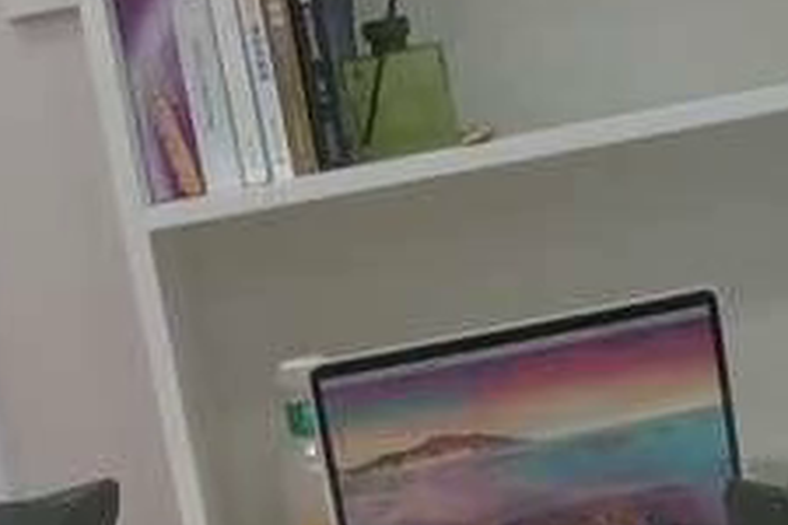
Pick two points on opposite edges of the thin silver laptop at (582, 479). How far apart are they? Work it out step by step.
Actual span ≈ 29.6 cm
Edges: (338, 524), (738, 451)
Apparent span = √((738 − 338)² + (524 − 451)²) = 407 px
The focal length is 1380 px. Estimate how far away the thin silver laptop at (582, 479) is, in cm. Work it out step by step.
Distance from the camera = focal length × actual span / apparent span = 1380 × 29.6 / 407 = 100.4 cm
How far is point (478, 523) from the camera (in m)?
1.002
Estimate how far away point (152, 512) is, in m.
1.300
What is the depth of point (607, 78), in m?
1.290
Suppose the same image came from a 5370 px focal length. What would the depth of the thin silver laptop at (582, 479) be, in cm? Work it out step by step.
Distance from the camera = focal length × actual span / apparent span = 5370 × 29.6 / 407 = 390.5 cm
